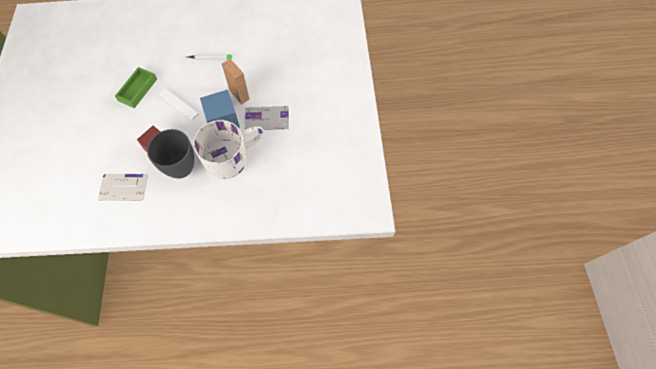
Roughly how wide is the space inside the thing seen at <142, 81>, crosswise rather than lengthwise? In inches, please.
1.3 in

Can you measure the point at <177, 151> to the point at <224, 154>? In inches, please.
3.4 in

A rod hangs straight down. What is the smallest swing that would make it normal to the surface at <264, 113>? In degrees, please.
0°

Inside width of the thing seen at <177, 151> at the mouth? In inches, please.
2.7 in

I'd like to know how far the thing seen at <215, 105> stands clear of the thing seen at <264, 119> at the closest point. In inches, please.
0.3 in

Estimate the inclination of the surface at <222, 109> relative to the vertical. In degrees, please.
90°

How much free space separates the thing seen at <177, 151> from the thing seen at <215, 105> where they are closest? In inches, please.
1.9 in

